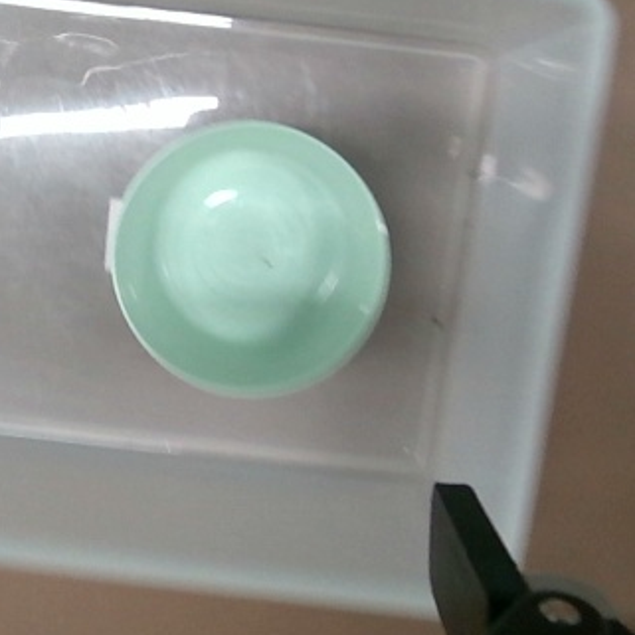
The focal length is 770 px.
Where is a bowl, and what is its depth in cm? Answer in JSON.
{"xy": [250, 256], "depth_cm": 37.2}
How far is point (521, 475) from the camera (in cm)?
29.7
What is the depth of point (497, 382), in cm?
32.6
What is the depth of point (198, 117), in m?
0.36
